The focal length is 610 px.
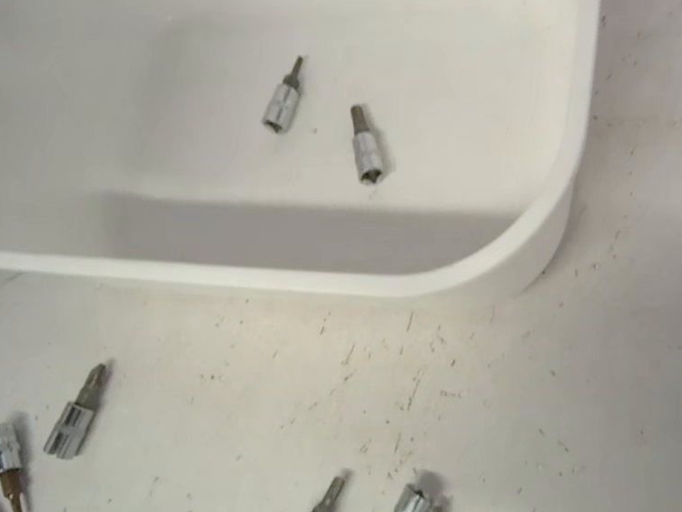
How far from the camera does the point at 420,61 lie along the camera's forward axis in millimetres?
263

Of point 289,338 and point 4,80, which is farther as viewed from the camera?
point 4,80

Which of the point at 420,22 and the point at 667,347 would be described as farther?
the point at 420,22

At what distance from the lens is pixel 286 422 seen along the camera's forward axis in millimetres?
240

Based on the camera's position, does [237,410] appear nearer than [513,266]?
No

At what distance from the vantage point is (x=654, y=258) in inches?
7.77

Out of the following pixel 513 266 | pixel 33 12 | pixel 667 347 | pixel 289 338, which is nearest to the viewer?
pixel 513 266

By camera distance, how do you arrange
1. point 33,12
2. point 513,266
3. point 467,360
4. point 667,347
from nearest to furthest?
point 513,266
point 667,347
point 467,360
point 33,12

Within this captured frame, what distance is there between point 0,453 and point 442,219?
0.681 ft

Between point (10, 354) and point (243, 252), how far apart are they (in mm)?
127

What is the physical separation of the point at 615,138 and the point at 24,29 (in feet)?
0.821

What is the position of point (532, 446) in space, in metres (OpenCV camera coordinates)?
(0.066, 0.060, 0.196)

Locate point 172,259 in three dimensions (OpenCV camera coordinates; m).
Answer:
(-0.070, 0.002, 0.288)

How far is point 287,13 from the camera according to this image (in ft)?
0.997

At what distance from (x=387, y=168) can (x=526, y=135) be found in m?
0.058

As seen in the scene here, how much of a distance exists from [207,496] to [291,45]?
0.613 ft

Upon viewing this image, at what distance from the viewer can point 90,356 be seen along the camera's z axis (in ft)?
0.965

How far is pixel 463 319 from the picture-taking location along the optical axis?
22.1 centimetres

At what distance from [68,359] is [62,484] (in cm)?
5.0

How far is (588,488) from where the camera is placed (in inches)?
7.26

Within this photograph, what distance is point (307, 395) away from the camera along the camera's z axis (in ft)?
0.788

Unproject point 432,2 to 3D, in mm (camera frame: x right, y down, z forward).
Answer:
(42, -103, 269)

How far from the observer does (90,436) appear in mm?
279
